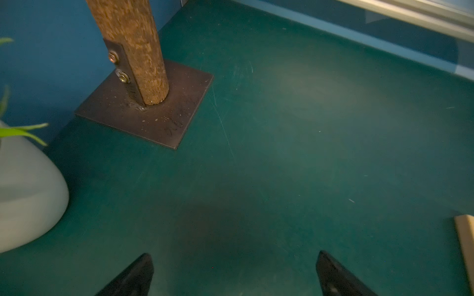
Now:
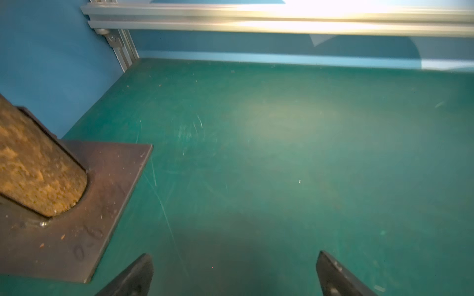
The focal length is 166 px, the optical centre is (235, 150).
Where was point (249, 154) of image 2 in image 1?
[286, 102]
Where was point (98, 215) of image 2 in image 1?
[178, 113]
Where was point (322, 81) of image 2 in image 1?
[360, 60]
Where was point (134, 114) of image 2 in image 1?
[197, 46]
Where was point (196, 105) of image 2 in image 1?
[248, 52]
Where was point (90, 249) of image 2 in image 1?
[175, 131]
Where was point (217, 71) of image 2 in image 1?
[270, 24]
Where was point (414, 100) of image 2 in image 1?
[431, 99]
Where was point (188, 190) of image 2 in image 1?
[239, 114]
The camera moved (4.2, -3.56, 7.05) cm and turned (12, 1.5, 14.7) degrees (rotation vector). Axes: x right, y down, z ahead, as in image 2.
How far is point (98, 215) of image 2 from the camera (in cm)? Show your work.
Match in image 1: (178, 113)
Lens distortion: small
Corrected for the turn = (178, 113) rotated by (-12, -1.5, -14.7) degrees = (171, 164)
Shift in x = 171 − 98 = 73 px
Pixels from centre = 171 − 235 = -64 px
Depth = (focal length × move right − pixels from centre × move ahead) / shift = (166 × 4.2 − (-64) × 7.05) / 73 = (697.2 − (-451.2)) / 73 = 1148.4 / 73 = 15.7 cm
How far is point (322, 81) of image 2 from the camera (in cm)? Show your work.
Match in image 1: (360, 60)
Lens distortion: small, but non-square pixels can throw off triangulation
Depth by eye ≈ 28.9 cm
